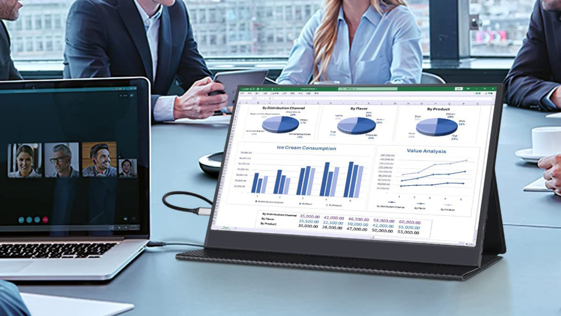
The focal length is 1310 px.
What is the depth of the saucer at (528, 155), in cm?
215.1
